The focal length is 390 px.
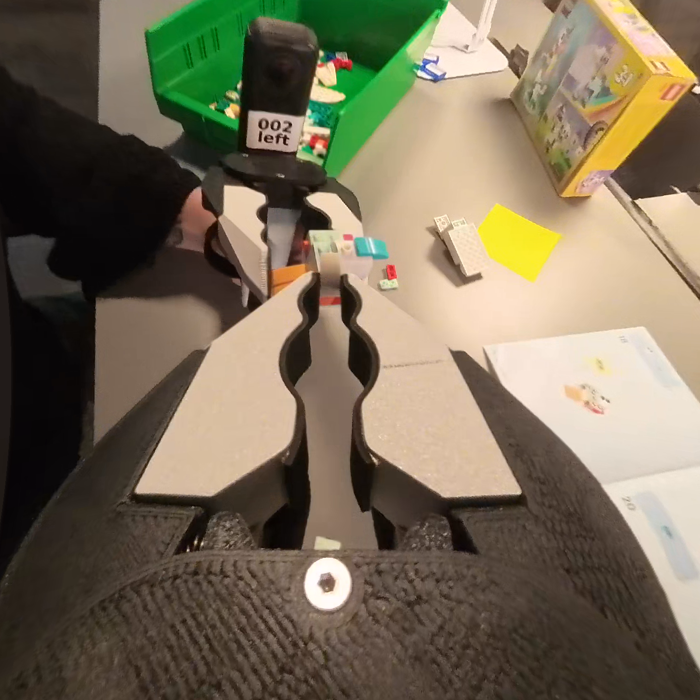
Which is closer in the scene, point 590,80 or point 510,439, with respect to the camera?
point 510,439

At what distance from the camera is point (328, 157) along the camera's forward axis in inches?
13.89

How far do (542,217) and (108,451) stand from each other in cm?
48.6

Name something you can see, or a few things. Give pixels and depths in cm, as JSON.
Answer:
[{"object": "grey studded plate", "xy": [463, 249], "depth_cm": 38.4}, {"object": "assembly", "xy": [344, 249], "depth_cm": 16.2}, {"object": "yellow paper square", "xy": [519, 247], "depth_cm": 41.9}, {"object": "open instruction booklet", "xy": [622, 451], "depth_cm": 33.6}, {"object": "green plastic bin", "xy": [361, 20], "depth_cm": 48.2}, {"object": "yellow cardboard set box", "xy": [598, 82], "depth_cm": 39.2}]

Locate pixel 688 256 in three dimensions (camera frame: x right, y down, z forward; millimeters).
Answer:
(376, -109, 450)

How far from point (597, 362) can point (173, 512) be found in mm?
396

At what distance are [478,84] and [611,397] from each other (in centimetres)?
46.6

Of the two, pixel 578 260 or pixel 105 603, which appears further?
pixel 578 260

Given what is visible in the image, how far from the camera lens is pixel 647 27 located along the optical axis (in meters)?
0.376

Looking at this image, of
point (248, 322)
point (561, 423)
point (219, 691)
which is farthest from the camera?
point (561, 423)

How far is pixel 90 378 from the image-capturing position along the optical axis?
0.390m

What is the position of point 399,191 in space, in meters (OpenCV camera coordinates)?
(0.054, -0.182, 0.430)

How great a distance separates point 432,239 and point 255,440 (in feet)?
1.226

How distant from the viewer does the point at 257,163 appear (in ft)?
0.836

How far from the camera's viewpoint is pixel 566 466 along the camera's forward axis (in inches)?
2.88

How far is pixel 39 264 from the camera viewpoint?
439mm

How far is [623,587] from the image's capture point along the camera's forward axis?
0.193 feet

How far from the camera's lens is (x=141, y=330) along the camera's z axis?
319 mm
